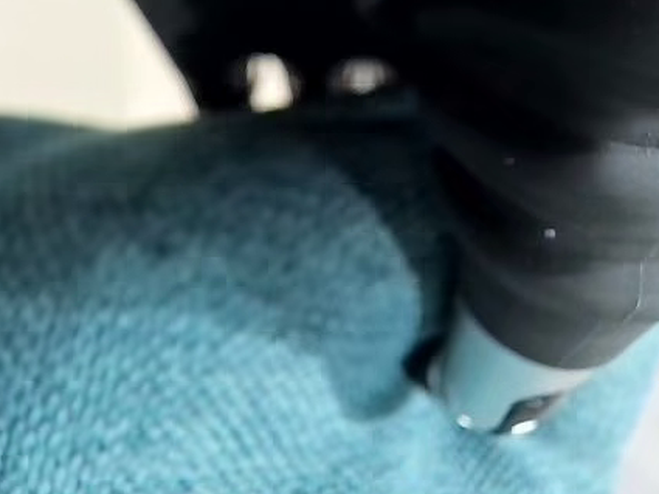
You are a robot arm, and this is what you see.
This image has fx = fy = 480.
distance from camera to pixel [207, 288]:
8.1 cm
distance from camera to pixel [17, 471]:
7.1 cm
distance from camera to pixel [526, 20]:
5.9 cm
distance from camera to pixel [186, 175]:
8.6 cm
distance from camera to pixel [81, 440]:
7.4 cm
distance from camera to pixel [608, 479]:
9.7 cm
